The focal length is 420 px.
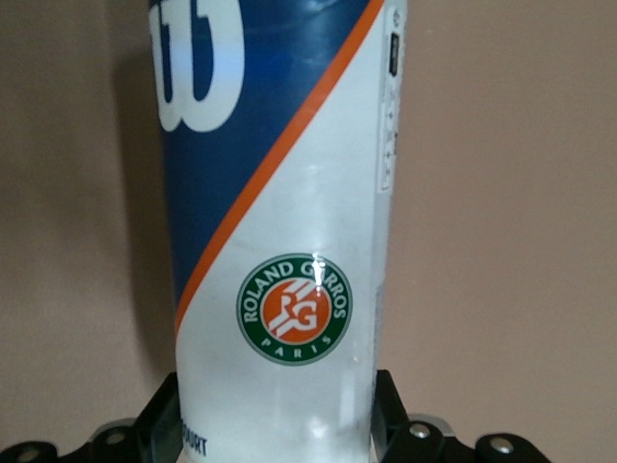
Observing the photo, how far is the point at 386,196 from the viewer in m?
0.115

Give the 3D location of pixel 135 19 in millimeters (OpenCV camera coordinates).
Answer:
(-70, -86, 170)

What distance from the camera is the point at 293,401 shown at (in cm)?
11.4

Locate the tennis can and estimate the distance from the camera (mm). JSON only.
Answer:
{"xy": [272, 245], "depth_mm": 103}

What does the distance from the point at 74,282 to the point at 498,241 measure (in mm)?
240

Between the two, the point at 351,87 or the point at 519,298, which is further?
the point at 519,298

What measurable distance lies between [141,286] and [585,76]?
0.936 ft

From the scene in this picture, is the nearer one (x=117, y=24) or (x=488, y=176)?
(x=117, y=24)

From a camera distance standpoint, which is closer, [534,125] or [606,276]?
[534,125]

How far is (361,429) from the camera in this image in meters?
0.128

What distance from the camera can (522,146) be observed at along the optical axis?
257mm

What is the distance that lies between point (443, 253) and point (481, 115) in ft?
0.269

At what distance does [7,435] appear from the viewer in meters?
0.186

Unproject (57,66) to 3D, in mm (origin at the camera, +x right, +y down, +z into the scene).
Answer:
(-98, -65, 164)

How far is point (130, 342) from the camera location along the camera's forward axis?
19.7 cm

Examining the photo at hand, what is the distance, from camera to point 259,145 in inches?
3.87

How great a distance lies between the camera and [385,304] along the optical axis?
247mm

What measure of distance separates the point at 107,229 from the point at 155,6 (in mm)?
109
